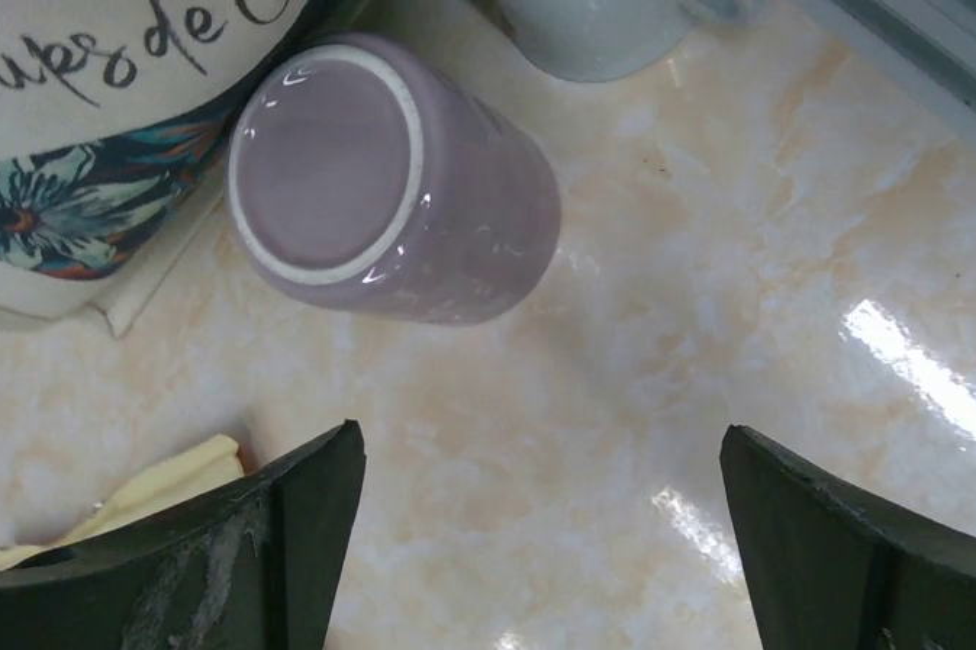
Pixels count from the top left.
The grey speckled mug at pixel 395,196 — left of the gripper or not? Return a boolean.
true
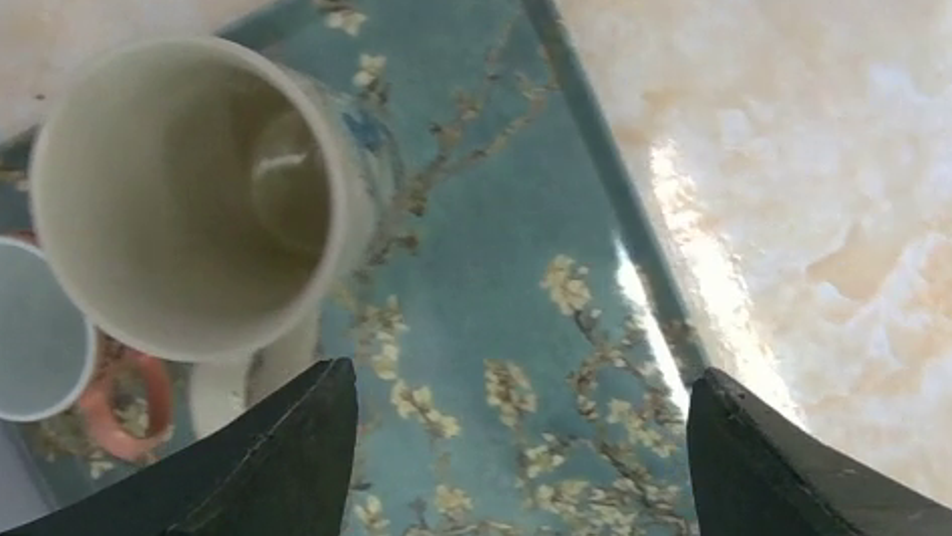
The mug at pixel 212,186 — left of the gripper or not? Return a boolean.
true
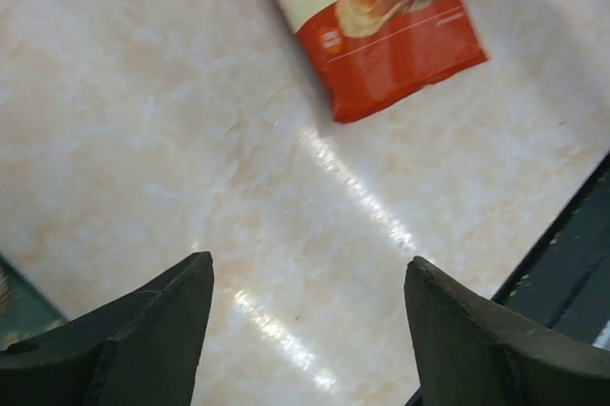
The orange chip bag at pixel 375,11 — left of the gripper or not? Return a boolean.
false
